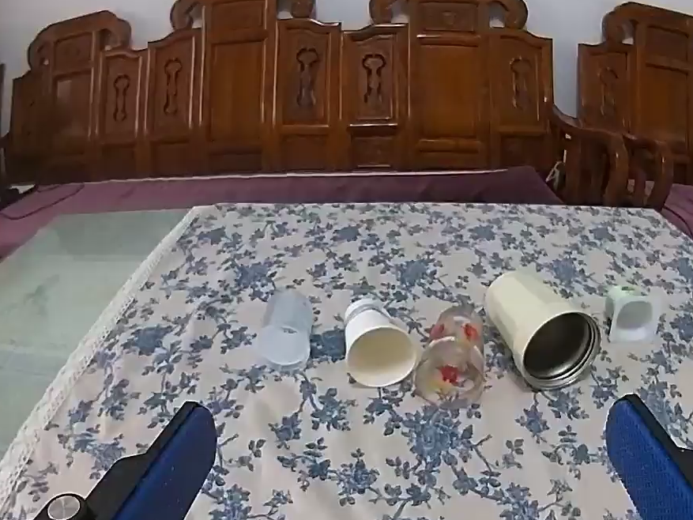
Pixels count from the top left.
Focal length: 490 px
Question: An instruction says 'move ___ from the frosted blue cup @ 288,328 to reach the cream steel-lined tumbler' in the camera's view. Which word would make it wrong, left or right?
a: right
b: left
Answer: b

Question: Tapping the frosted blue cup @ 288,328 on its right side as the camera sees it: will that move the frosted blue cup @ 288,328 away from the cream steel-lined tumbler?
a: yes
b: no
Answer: a

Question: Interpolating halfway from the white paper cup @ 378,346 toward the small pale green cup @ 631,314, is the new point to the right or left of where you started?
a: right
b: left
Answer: a

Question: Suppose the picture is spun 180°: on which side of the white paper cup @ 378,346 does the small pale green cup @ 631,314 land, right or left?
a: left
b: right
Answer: a

